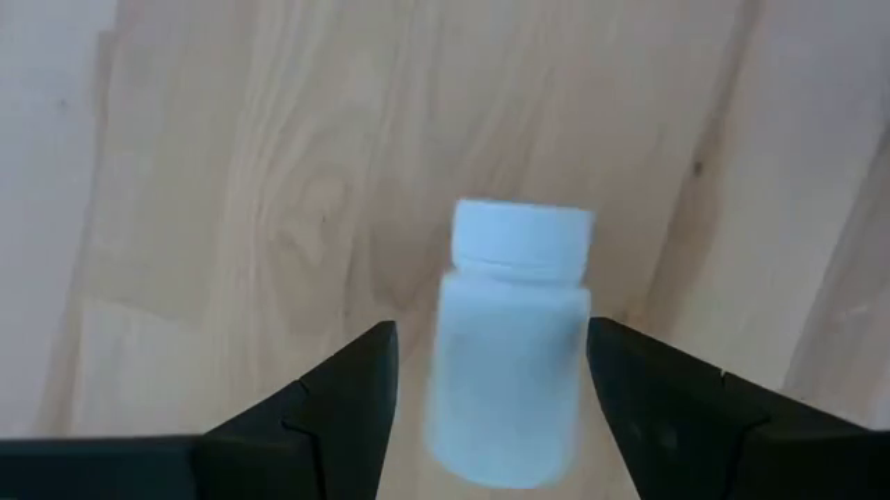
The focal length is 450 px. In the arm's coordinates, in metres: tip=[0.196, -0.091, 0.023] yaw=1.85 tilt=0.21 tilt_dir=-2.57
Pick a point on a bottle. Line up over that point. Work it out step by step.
Bottle: pixel (515, 297)
Spot straight below the gripper: (490, 331)
Gap right in the picture ≈ 0.006 m
Gap up in the picture ≈ 0.009 m
Picture right, in the arm's axes = (cos(yaw), sin(yaw)) = (cos(1.85), sin(1.85)) = (-0.276, 0.961)
Picture up, in the arm's axes = (-sin(yaw), cos(yaw)) = (-0.961, -0.276)
Move = gap right × picture right + gap up × picture up = 0.006 × (-0.276, 0.961) + 0.009 × (-0.961, -0.276) = (-0.010, 0.003) m
Goal = tip + move = (0.196, -0.091) + (-0.010, 0.003) = (0.186, -0.088) m
Length of the move = √((-0.010)² + 0.003²) = 0.010 m
Lined up before moving (within 0.02 m)? 0.010 < 0.02, so yes
